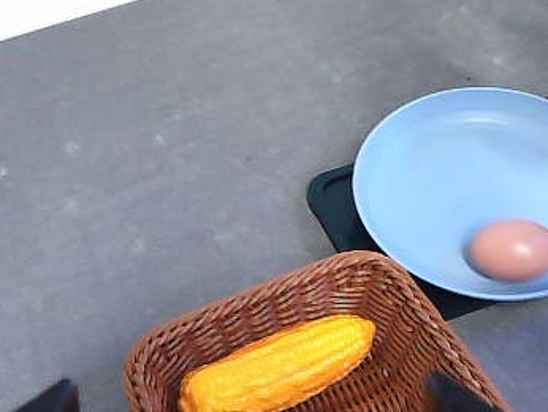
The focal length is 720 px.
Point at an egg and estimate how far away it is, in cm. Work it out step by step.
Location: (512, 249)
Edges: (514, 219), (514, 281)
Apparent size = 281 - 219 = 62 px
Physical size ~ 4.7 cm
Distance from the camera = focal length * physical size / apparent size = 720 * 4.7 / 62 = 54.6 cm
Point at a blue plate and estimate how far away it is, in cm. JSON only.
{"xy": [461, 159], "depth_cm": 62.7}
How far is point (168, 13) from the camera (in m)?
0.817
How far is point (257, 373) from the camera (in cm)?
44.6
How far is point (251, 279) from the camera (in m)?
0.569
